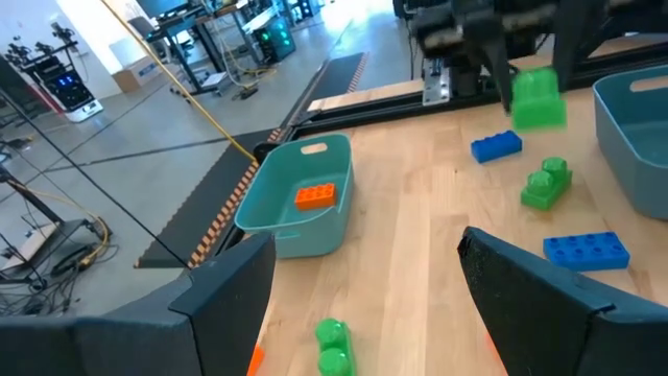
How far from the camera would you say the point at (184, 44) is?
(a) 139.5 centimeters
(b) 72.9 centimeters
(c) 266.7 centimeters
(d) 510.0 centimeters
d
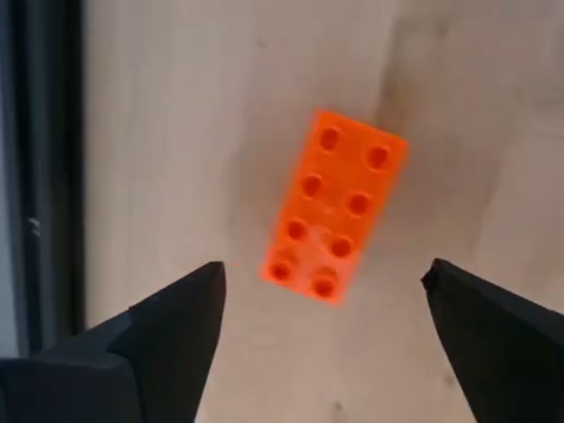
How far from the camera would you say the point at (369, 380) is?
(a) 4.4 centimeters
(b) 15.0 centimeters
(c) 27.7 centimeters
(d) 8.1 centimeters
b
